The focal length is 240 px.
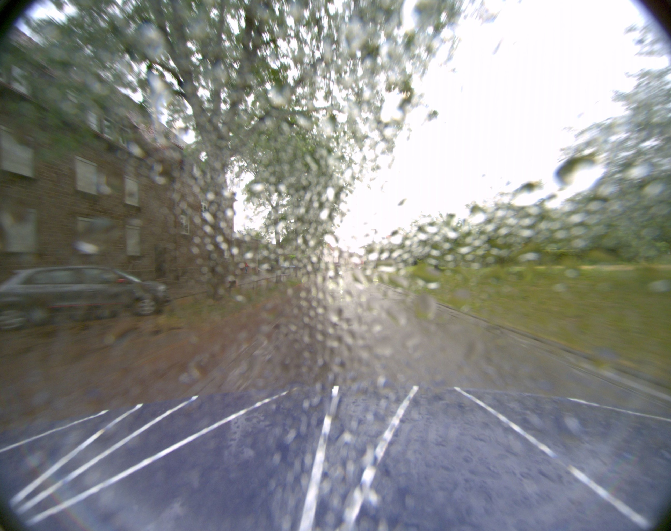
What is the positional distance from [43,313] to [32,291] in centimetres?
61

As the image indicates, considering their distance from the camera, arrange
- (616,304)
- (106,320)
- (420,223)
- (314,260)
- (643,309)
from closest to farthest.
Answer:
(643,309) → (616,304) → (106,320) → (420,223) → (314,260)

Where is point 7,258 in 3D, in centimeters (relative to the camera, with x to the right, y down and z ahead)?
(-1324, -37, 946)

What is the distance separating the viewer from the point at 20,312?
562cm

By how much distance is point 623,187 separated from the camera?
20.0ft

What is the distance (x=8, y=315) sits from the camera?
18.0ft

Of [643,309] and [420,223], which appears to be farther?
[420,223]

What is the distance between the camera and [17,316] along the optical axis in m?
5.60

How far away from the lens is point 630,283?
733 centimetres

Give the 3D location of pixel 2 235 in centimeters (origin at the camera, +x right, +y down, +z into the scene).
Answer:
(-1325, -131, 933)

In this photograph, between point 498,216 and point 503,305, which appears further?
point 498,216

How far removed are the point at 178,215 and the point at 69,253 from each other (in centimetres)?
871

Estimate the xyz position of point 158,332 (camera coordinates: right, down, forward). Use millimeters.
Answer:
(-4467, 1593, 5897)

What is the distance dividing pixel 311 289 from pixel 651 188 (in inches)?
594

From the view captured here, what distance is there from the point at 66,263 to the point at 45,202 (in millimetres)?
2873

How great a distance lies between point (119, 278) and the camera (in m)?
6.85

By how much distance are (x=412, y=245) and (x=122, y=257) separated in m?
20.9

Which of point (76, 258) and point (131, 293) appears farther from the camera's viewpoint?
point (76, 258)

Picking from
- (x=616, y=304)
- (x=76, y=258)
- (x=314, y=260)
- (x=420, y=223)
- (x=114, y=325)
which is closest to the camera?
(x=616, y=304)

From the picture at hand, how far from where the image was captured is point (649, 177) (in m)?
5.64

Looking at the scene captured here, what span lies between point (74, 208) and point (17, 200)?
210cm

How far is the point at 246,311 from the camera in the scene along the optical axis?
324 inches

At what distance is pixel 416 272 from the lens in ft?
74.4
